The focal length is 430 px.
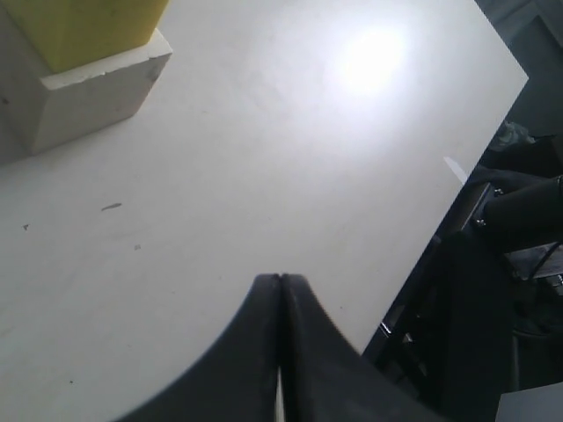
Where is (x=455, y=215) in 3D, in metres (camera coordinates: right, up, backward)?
(0.203, -0.029, -0.505)

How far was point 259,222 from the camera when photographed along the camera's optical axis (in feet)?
1.172

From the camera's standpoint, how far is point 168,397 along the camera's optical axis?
0.206 feet

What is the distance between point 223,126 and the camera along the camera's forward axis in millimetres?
372

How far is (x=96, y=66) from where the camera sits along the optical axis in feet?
0.772

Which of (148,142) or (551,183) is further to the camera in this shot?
(551,183)

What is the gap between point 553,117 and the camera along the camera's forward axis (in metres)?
2.544

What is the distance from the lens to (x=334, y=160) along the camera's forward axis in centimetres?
43.4

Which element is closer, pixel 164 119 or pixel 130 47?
pixel 130 47

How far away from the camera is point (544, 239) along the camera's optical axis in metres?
0.436

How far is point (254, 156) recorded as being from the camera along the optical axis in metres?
0.380

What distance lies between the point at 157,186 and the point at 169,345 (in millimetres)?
111

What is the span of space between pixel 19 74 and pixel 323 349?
0.226 metres

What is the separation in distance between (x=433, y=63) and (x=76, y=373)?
57.2 centimetres

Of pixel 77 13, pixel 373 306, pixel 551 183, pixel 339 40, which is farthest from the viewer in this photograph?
pixel 339 40

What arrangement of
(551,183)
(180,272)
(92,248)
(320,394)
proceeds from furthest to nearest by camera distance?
1. (551,183)
2. (180,272)
3. (92,248)
4. (320,394)

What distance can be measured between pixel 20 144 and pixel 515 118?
246.5cm

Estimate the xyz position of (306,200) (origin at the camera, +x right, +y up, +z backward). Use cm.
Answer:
(2.4, -0.9, -39.4)

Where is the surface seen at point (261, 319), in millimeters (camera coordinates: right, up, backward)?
(-4, -27, -90)

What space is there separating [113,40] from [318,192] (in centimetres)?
23.1

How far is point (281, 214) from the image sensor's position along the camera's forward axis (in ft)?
1.223

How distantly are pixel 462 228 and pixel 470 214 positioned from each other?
25 millimetres
